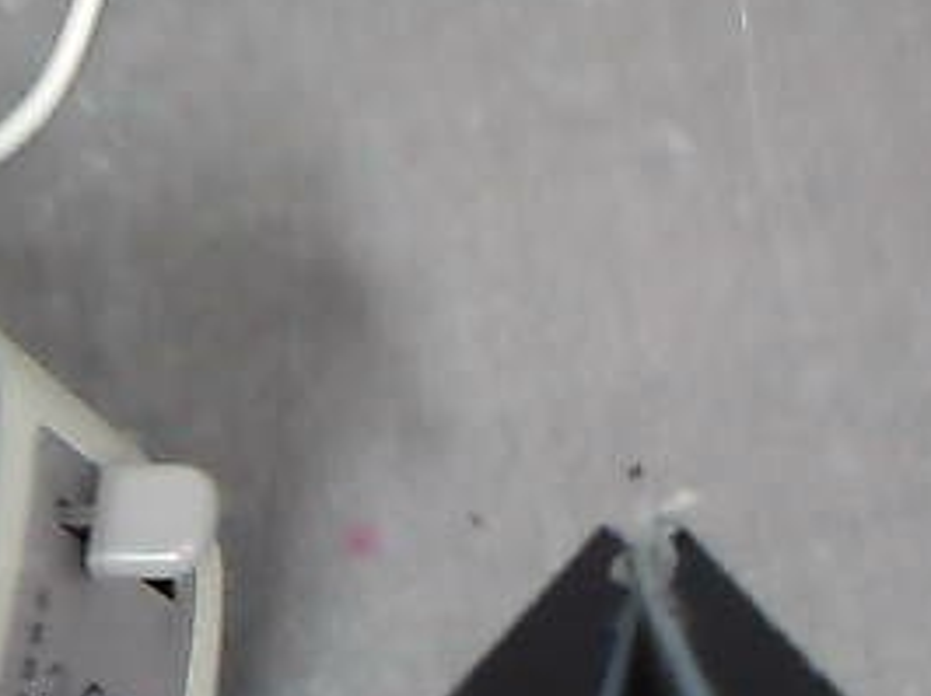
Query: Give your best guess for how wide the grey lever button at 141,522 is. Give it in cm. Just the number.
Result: 2.8
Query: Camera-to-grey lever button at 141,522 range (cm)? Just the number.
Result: 36.7
